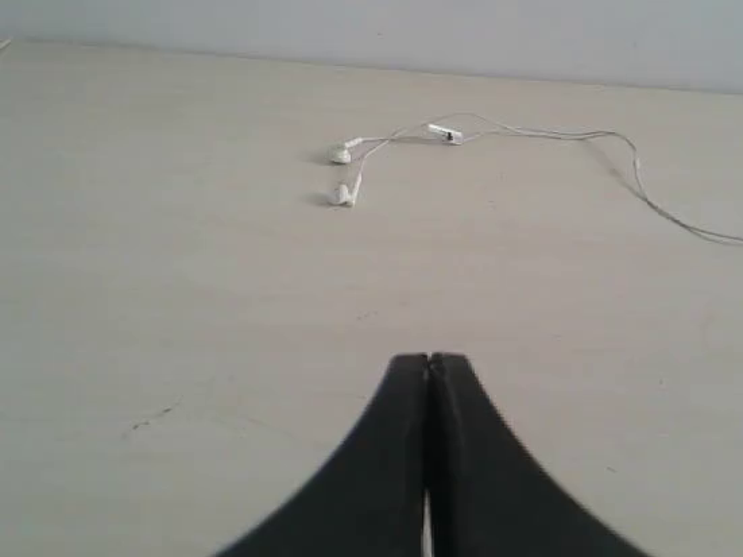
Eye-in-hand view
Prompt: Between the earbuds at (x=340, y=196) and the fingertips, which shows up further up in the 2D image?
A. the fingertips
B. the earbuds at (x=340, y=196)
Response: B.

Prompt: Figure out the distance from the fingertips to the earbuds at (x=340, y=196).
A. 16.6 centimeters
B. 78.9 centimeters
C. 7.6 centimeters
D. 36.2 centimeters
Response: D.

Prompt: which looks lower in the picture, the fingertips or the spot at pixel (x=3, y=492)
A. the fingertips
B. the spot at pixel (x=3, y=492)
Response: B.

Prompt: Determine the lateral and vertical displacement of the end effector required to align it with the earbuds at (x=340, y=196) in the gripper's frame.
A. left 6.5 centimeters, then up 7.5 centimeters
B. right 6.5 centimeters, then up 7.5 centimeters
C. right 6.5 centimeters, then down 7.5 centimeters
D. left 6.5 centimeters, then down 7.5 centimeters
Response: D.

